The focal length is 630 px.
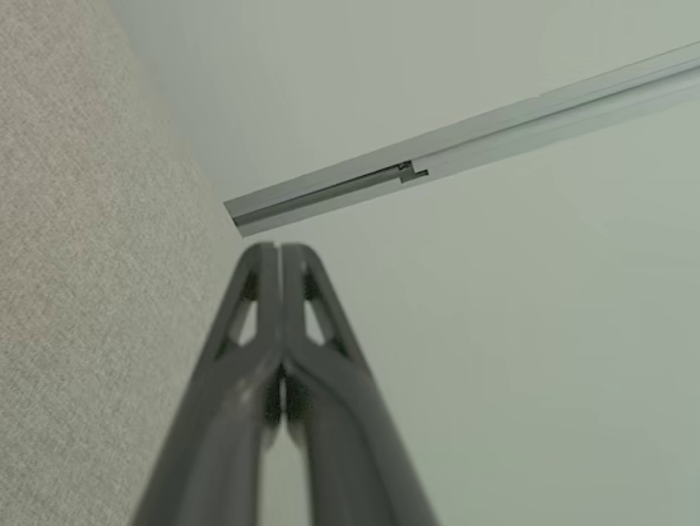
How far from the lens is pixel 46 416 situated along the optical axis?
0.208 m

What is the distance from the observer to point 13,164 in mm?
226

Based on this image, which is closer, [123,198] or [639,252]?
[123,198]

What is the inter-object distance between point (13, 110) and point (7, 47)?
1.25 inches

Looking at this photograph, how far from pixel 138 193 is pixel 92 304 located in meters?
0.087

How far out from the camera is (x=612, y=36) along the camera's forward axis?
2.211ft

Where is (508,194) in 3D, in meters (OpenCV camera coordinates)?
(0.197, -0.087, 0.798)

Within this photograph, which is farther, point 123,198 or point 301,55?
point 301,55

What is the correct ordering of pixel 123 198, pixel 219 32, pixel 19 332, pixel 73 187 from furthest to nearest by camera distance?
1. pixel 219 32
2. pixel 123 198
3. pixel 73 187
4. pixel 19 332

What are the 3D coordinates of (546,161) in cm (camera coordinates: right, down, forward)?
(23.6, -12.4, 76.9)

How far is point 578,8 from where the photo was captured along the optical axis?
653 mm

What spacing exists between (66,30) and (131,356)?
171mm

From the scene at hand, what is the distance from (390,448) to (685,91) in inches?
30.19

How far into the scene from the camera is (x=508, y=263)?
86.3cm

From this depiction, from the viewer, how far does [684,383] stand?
39.11 inches

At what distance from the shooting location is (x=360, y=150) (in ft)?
2.446

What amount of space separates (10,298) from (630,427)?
104.9 centimetres

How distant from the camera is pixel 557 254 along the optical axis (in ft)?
2.801

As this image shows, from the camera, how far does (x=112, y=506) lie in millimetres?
230

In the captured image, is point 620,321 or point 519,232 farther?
point 620,321

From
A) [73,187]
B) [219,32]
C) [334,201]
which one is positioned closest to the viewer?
[73,187]

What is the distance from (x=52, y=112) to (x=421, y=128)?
1.723ft

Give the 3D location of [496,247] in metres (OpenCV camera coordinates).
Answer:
(0.192, -0.023, 0.847)
